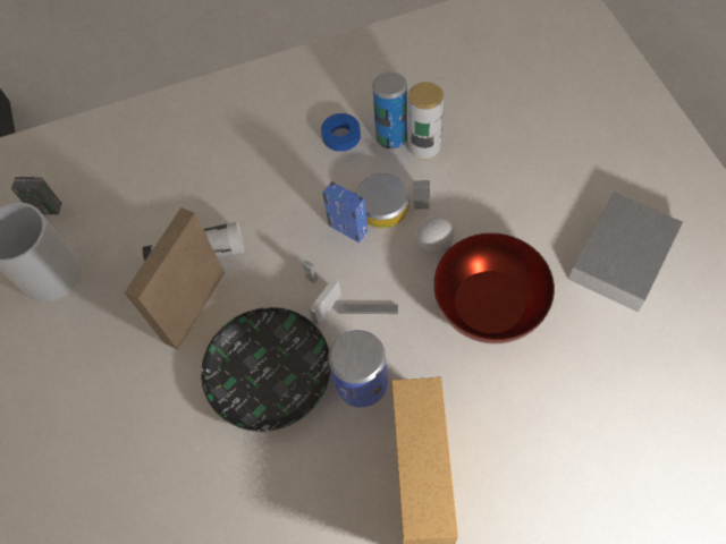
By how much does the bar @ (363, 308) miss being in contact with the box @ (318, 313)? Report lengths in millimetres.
7
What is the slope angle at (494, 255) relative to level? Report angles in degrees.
52
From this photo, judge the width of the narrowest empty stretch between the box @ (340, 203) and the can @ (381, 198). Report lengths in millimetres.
9
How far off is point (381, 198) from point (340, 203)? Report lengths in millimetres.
94
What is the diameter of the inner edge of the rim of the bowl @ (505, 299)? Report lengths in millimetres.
164
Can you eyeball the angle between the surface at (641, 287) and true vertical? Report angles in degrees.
90
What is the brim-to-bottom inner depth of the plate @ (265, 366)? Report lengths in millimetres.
21
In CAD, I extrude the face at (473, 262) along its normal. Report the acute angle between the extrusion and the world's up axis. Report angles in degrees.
46
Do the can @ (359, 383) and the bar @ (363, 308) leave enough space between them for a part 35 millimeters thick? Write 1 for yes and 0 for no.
1
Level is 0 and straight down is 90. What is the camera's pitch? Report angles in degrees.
62
